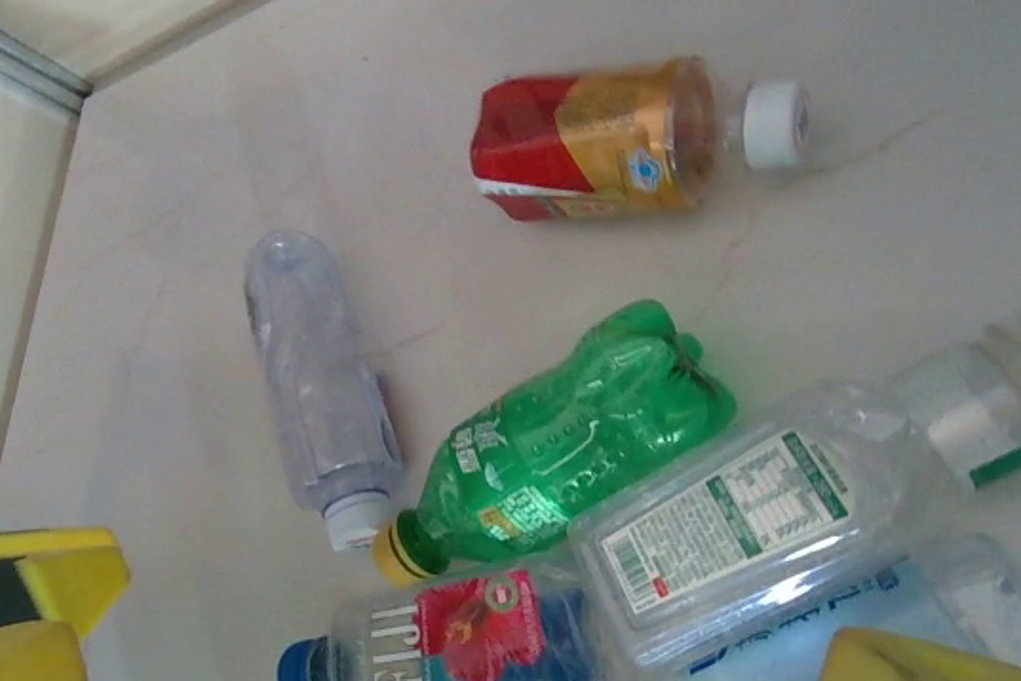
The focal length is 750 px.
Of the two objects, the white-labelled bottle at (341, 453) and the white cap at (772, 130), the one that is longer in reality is the white-labelled bottle.
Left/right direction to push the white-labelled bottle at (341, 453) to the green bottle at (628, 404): right.
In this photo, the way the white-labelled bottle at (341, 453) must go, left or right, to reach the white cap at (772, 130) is right.
